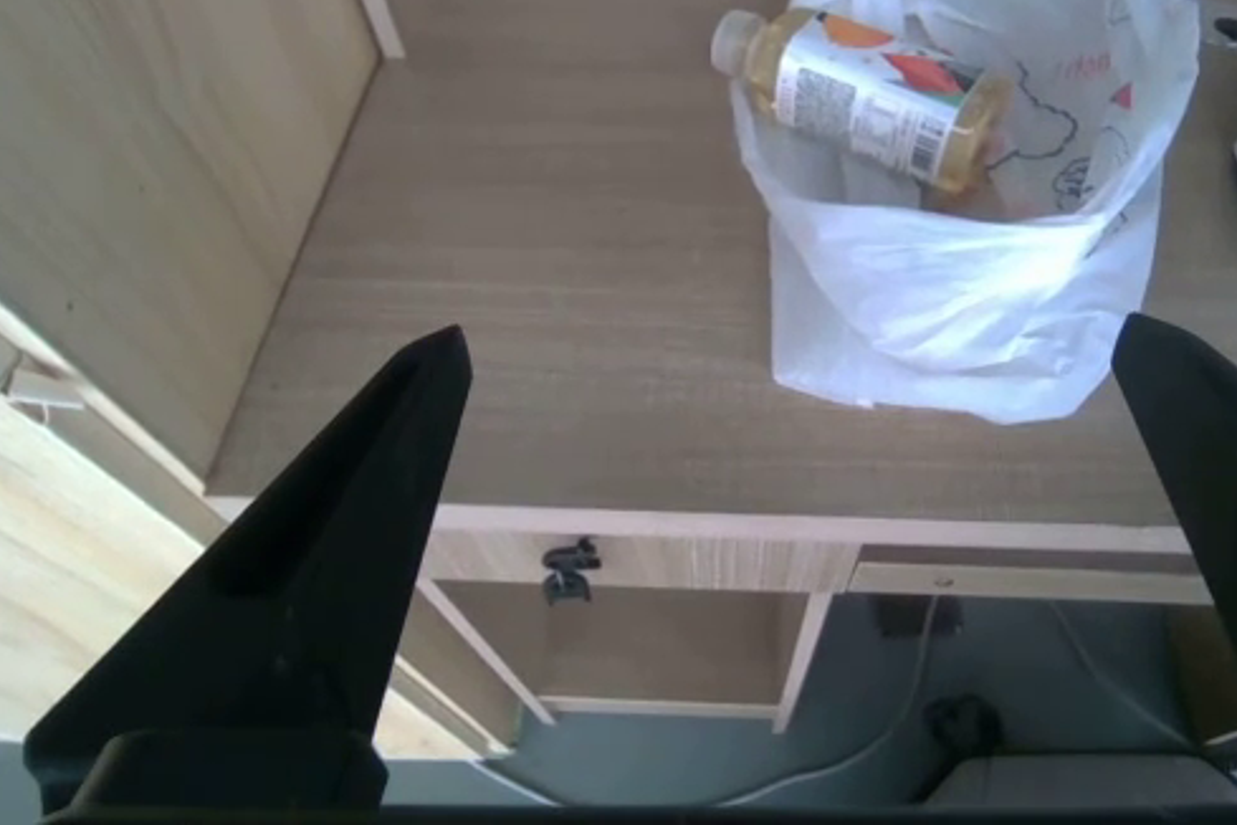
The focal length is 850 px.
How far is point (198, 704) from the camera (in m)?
0.072
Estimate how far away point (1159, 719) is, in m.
0.973
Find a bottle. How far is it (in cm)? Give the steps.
Position in the image: (871, 92)
Edge pixels: (835, 143), (880, 30)
Span in pixels = √((880 − 835)² + (143 − 30)²) = 122 px
True span ≈ 6.5 cm
Distance = focal length × true span ÷ span in pixels = 850 × 6.5 ÷ 122 = 45.3 cm
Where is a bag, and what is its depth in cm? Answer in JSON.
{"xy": [944, 310], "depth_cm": 32.8}
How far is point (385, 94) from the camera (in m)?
0.534
